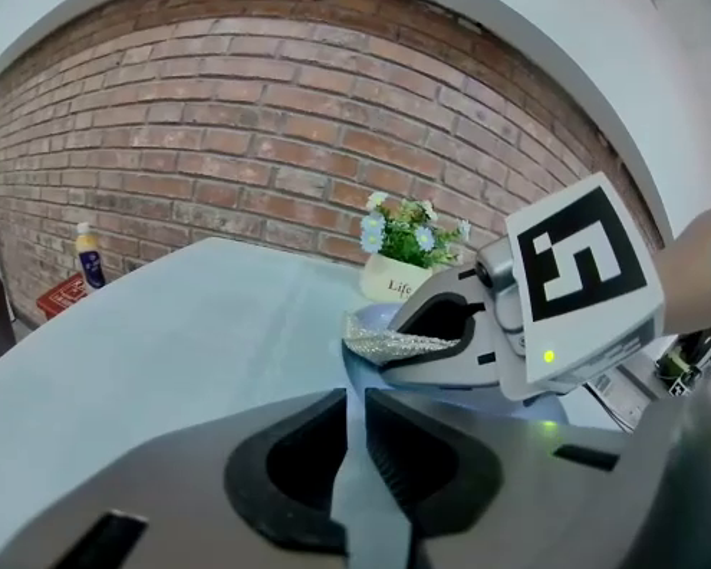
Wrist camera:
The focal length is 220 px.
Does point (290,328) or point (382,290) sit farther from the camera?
Point (382,290)
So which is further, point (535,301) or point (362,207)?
Point (362,207)
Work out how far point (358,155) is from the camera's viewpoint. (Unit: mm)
418 millimeters
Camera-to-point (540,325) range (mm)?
77 millimeters
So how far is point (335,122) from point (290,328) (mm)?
416 millimeters
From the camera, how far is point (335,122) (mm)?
387 millimeters
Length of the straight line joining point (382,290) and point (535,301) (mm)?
265 millimeters
